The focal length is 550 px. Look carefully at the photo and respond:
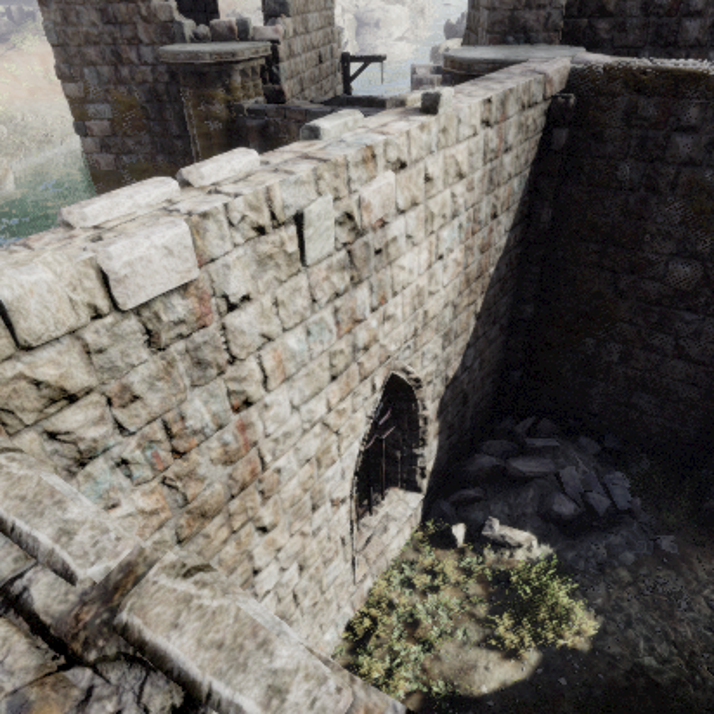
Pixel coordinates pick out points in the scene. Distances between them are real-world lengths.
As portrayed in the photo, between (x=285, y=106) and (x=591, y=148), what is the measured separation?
23.4ft

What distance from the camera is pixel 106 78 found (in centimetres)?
1495

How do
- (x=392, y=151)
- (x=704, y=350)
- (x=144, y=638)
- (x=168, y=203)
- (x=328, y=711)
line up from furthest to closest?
(x=704, y=350) → (x=392, y=151) → (x=168, y=203) → (x=144, y=638) → (x=328, y=711)

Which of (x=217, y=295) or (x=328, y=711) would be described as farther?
(x=217, y=295)

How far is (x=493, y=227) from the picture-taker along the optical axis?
803cm

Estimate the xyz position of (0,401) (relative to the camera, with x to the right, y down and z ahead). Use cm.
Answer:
(-188, 25, 291)

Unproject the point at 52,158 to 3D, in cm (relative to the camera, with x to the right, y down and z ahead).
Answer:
(-1952, -1247, 3698)

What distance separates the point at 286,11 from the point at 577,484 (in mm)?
12562

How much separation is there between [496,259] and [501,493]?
4.07 metres

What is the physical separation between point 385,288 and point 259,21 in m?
64.6

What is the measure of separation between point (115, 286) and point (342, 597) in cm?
598

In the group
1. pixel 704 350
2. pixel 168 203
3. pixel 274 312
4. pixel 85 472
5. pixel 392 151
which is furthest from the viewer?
pixel 704 350

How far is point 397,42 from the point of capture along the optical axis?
6719cm

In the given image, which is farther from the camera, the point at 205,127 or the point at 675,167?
the point at 205,127

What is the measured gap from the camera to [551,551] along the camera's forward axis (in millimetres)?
8928

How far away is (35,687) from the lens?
1.08 metres

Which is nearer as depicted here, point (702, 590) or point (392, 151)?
point (392, 151)

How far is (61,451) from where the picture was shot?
128 inches

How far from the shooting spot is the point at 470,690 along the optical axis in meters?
7.26

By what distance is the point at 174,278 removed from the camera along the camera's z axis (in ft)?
11.6

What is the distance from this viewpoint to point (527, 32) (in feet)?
35.8

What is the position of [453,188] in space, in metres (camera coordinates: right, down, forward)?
(1.09, -1.87, 6.55)

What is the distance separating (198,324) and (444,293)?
4.07 m
